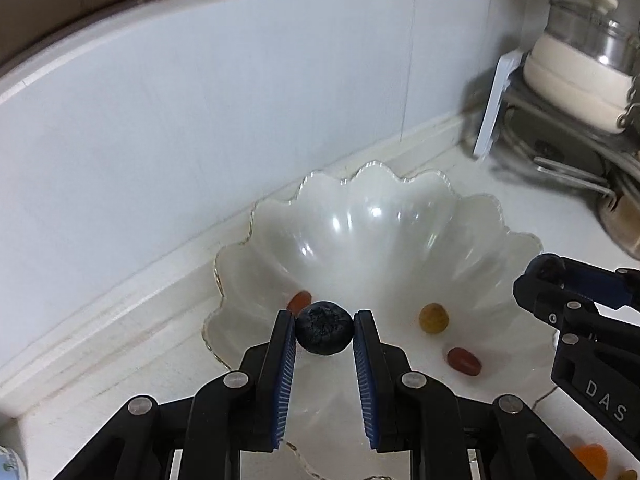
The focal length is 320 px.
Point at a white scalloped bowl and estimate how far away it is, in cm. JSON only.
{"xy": [386, 244], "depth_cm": 32.1}
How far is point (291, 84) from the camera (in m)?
0.238
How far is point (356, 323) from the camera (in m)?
0.112
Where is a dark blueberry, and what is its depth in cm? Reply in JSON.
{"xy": [323, 325], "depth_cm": 11.3}
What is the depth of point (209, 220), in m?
0.269
